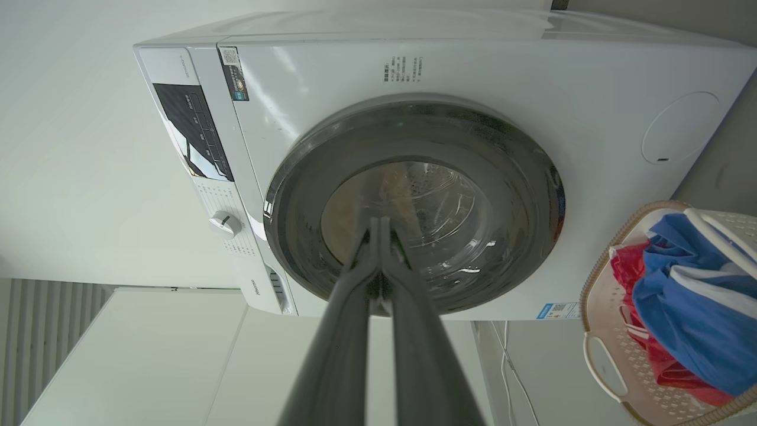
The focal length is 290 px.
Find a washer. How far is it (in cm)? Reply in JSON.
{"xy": [495, 126], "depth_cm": 35.4}
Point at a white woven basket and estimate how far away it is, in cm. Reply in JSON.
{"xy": [660, 406], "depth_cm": 40.3}
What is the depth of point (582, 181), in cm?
45.9
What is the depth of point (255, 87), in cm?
37.8
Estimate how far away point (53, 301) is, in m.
1.76
